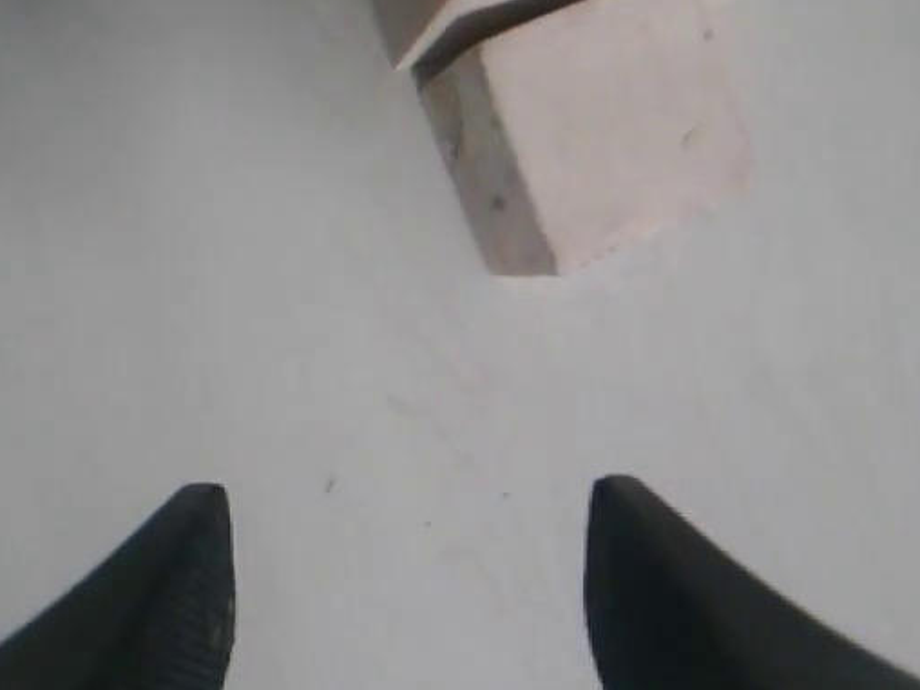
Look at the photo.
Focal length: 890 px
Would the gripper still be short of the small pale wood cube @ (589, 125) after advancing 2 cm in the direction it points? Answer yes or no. Yes
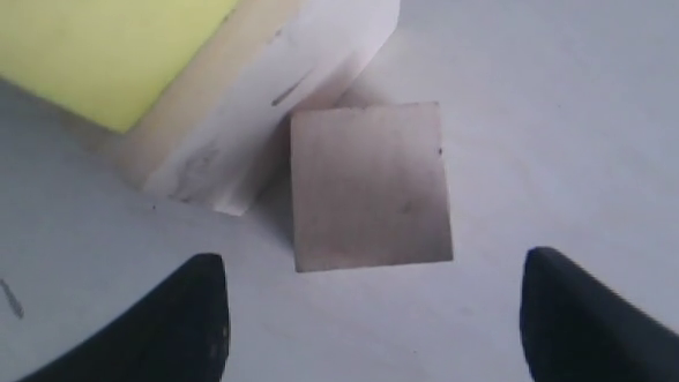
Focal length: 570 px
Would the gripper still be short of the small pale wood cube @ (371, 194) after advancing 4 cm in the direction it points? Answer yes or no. No
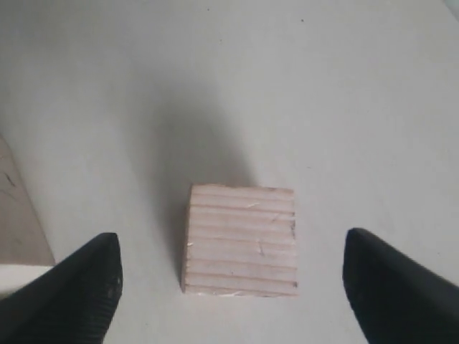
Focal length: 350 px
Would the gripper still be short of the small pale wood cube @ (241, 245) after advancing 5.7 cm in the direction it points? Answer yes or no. No
